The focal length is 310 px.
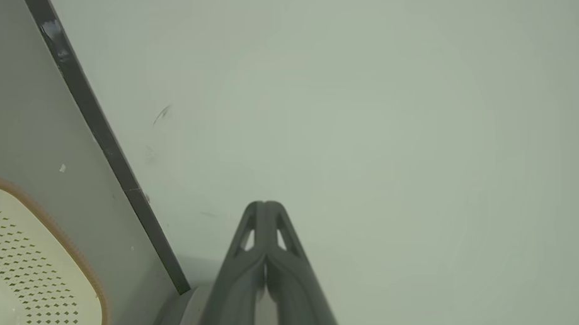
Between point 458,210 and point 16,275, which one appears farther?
point 458,210

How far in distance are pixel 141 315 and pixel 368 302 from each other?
55.3 cm

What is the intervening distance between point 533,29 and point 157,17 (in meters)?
0.59

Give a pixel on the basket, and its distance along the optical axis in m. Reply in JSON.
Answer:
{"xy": [25, 275], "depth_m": 0.393}

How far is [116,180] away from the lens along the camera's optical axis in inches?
26.80

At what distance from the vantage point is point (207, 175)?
0.66 metres

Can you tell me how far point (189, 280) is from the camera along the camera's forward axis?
2.729 feet

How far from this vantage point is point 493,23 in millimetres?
465

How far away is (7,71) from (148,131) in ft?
0.82

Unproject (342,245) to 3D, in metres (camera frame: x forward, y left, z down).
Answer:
(0.705, -0.121, 0.189)

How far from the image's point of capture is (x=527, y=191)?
0.58 m

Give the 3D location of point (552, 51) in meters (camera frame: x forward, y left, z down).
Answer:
(0.469, -0.395, -0.168)

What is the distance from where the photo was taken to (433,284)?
0.72 meters

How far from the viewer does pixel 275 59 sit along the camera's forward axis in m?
0.53

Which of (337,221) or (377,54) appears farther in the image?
(337,221)

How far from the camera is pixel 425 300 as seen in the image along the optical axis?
2.463 feet

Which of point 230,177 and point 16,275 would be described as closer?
point 16,275

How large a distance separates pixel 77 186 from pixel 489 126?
0.76 metres
